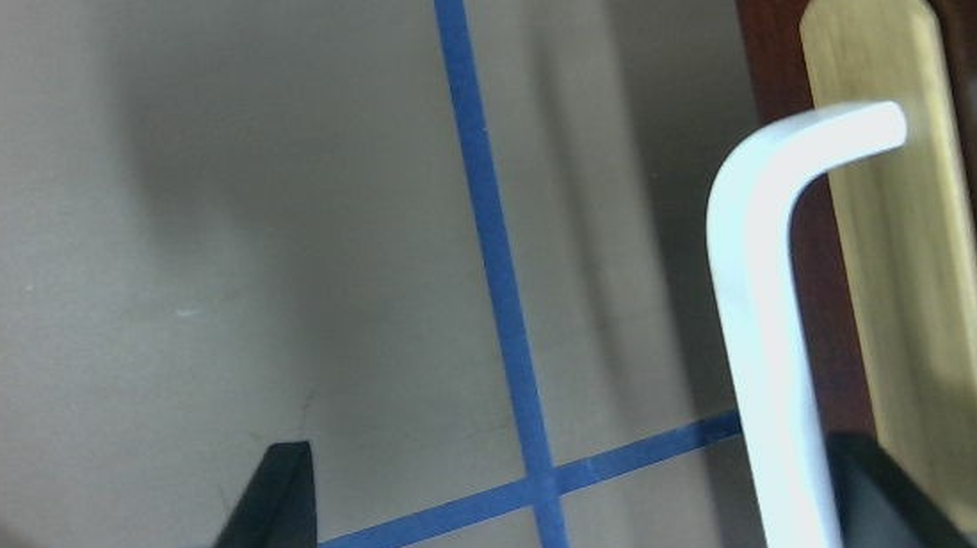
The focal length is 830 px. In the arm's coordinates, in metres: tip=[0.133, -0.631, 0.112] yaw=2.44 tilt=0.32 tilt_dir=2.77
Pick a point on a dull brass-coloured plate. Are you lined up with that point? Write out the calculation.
Dull brass-coloured plate: pixel (901, 265)
Where the gripper would land: (432, 333)
Offset right in the picture ~ 0.055 m
Offset up in the picture ~ 0.037 m
Picture right, in the arm's axes = (cos(yaw), sin(yaw)) = (cos(2.44), sin(2.44)) = (-0.764, 0.645)
Picture up, in the arm's axes = (-sin(yaw), cos(yaw)) = (-0.645, -0.764)
Move = offset right * picture right + offset up * picture up = 0.055 * (-0.764, 0.645) + 0.037 * (-0.645, -0.764) = (-0.066, 0.007) m
New position = tip + move = (0.133, -0.631) + (-0.066, 0.007) = (0.067, -0.624) m
Distance to move = sqrt((-0.066)**2 + 0.007**2) = 0.066 m
Lined up (within 0.02 m)? 0.066 >= 0.02, so no
